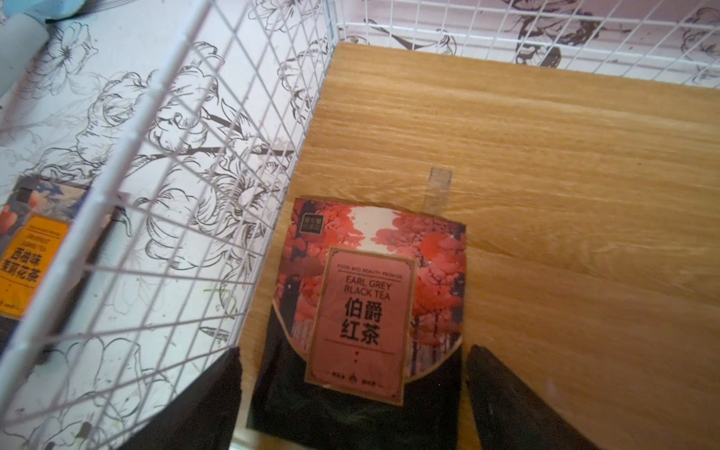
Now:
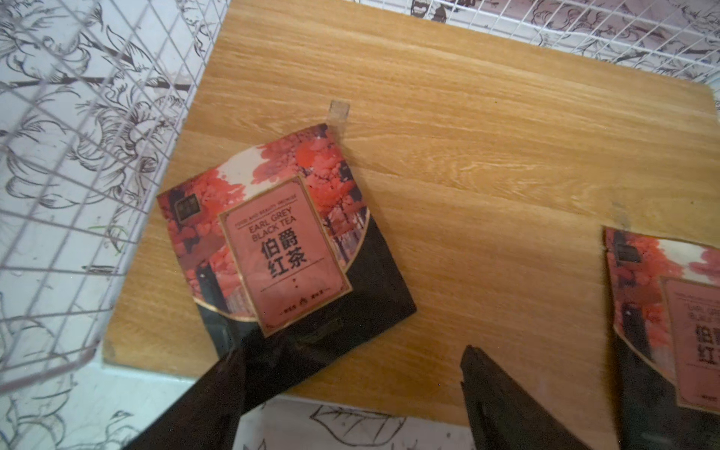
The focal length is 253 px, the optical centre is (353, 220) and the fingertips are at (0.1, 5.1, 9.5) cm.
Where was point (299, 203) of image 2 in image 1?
[401, 286]
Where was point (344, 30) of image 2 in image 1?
[443, 88]
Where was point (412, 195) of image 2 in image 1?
[531, 282]
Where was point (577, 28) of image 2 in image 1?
out of view
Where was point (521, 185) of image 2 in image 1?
[684, 275]
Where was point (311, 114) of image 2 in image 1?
[409, 184]
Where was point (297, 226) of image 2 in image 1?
[387, 306]
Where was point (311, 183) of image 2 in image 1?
[421, 276]
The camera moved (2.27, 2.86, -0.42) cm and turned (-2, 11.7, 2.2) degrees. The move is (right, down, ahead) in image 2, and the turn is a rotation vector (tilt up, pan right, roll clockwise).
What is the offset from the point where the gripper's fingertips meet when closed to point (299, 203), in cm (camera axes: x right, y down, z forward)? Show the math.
Same point in image 1: (401, 286)
Lens distortion: small
Without the rotation = (401, 286) rotated by (2, -11.7, -2.2) degrees = (351, 275)
Shift in y = 275 − 203 = 72 px
Pixels from centre = 275 − 220 = 55 px
Depth = (focal length × move down − pixels from centre × move ahead) / shift = (253 × 2.86 − 55 × (-0.42)) / 72 = (723.58 − (-23.1)) / 72 = 746.68 / 72 = 10.4 cm
Right of the camera = (x − centre x) × depth / focal length = (299 − 353) × 10.4 / 253 = -2.2 cm
Down from the camera = (y − centre y) × depth / focal length = (203 − 220) × 10.4 / 253 = -0.7 cm
Offset = (right, down, depth) − fingertips = (-2.2, -0.7, 10.4) − (0.1, 5.1, 9.5) = (-2.3, -5.8, 0.9) cm
Between the fingers? no
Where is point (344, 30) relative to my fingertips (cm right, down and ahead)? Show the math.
Same point in image 1: (443, 88)
Lens distortion: small, but non-square pixels can throw off triangulation
Depth by eye ≈ 14.4 cm
Right of the camera ≈ -0.5 cm
Down from the camera ≈ -10.1 cm
Offset = (right, down, depth) − fingertips = (-0.5, -10.1, 14.4) − (0.1, 5.1, 9.5) = (-0.6, -15.2, 4.9) cm
Between the fingers? no
